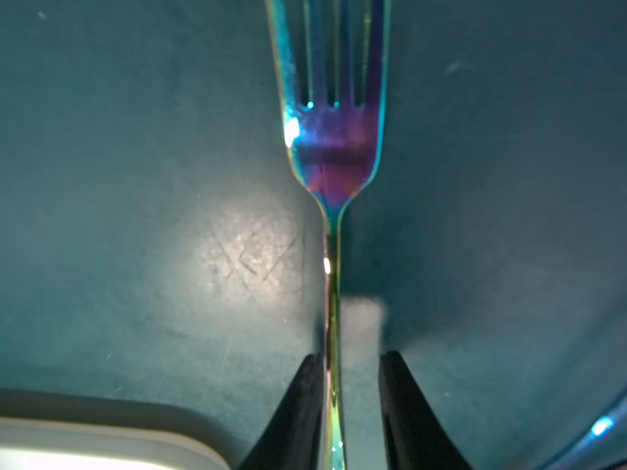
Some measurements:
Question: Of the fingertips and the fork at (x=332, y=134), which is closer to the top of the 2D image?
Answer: The fork at (x=332, y=134).

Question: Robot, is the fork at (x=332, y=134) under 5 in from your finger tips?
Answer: Yes.

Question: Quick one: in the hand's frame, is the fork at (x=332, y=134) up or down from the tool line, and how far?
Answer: Up by 3.1 in.

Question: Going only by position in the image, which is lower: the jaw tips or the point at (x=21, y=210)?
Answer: The jaw tips.

